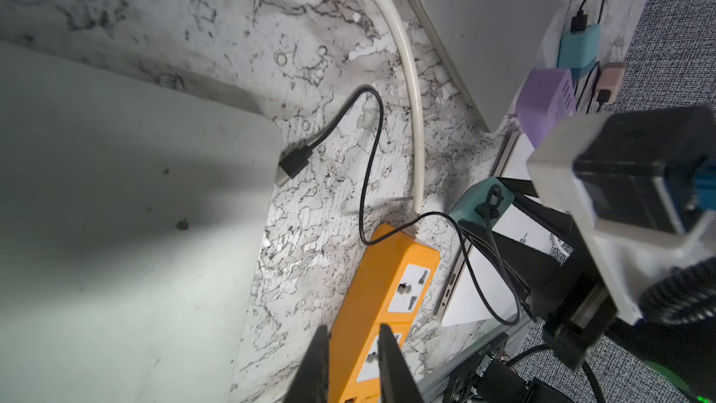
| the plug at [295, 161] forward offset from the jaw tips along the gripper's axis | 6.2 centimeters |
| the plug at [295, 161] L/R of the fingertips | left |
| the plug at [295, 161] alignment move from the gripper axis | left: 2.6 centimeters; up: 3.8 centimeters |
